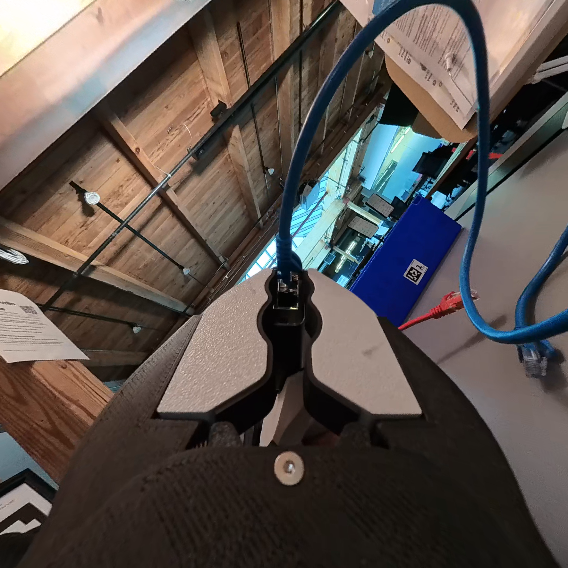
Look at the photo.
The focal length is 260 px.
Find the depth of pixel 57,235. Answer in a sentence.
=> The depth of pixel 57,235 is 8.7ft.
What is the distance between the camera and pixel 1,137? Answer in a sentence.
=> The camera is separated from pixel 1,137 by 4.3ft.
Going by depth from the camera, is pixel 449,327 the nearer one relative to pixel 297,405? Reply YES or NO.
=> NO
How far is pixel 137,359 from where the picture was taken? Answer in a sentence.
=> Pixel 137,359 is at a depth of 15.9ft.
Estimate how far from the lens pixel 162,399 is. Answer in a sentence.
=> Pixel 162,399 lies at roughly 0.2ft from the camera.
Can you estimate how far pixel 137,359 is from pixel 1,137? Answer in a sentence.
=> As the crow flies, pixel 1,137 to pixel 137,359 is 14.3ft.
